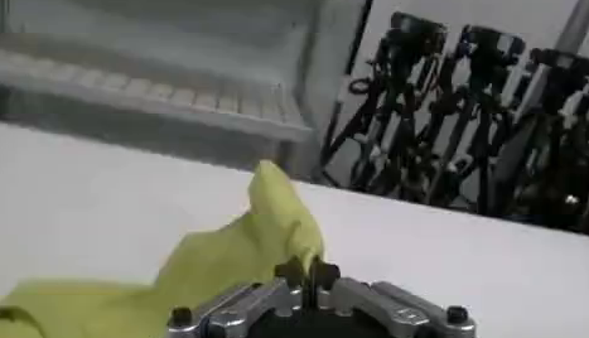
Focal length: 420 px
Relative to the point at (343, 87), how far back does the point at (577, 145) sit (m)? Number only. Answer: 0.39
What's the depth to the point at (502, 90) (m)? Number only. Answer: 1.39
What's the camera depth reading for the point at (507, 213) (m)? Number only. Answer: 1.34
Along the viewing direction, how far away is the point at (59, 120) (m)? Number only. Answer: 1.29
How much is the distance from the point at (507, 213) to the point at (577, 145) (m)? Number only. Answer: 0.30
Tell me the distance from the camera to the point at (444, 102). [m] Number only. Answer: 1.20
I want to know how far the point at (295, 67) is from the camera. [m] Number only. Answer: 1.35
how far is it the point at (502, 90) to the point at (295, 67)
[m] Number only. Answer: 0.69
